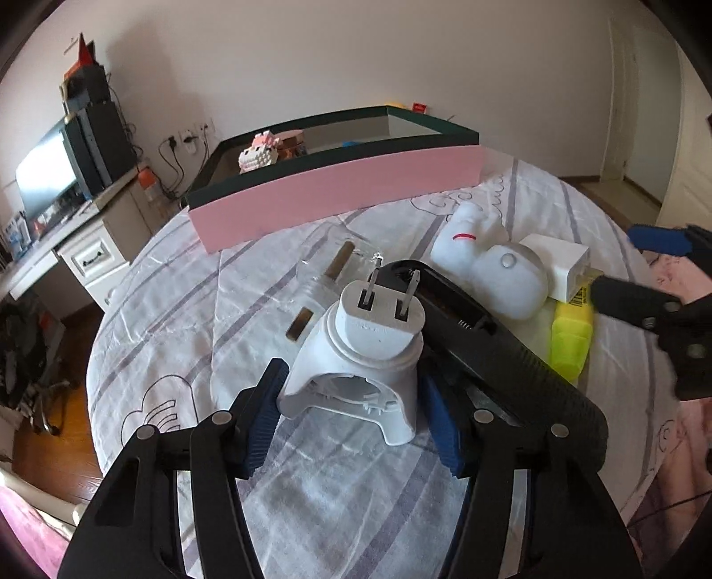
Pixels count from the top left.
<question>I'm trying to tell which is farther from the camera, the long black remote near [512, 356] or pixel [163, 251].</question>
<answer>pixel [163, 251]</answer>
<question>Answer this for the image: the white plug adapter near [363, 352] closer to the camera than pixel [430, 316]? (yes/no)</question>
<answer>yes</answer>
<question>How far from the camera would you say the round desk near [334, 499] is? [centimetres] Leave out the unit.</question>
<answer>8.4</answer>
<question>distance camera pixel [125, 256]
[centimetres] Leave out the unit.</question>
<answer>72.8</answer>
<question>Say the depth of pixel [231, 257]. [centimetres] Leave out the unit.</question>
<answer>20.7</answer>
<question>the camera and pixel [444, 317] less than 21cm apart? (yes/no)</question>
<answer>yes</answer>
